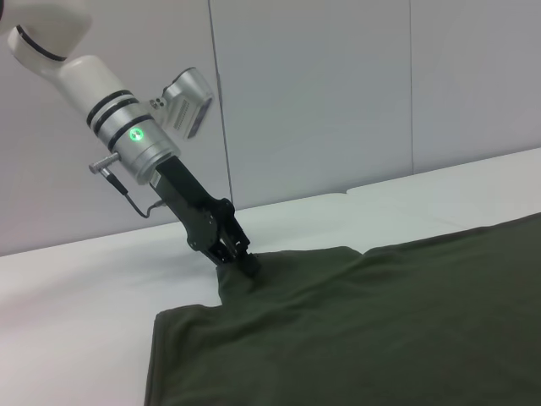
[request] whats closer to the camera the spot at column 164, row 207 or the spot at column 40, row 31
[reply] the spot at column 40, row 31
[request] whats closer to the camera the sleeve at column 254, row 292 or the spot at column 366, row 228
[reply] the sleeve at column 254, row 292
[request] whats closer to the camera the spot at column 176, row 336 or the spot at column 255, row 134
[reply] the spot at column 176, row 336
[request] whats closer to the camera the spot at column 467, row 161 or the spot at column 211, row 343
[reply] the spot at column 211, row 343
